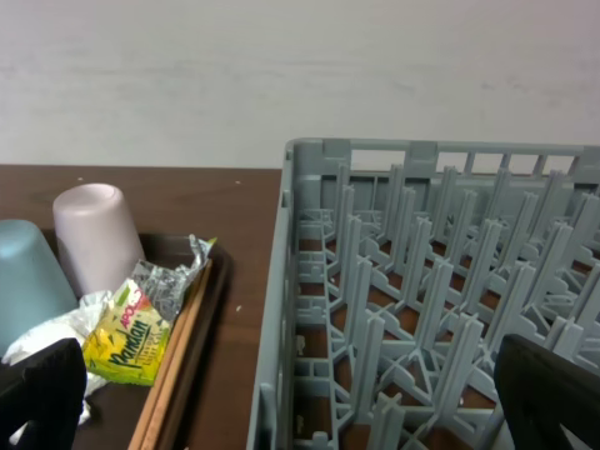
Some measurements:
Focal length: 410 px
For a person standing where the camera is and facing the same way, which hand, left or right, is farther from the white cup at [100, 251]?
right
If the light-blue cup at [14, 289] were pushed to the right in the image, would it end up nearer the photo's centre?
yes
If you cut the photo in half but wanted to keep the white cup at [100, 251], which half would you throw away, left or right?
right
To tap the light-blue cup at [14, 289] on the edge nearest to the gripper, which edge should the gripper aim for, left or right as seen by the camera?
right
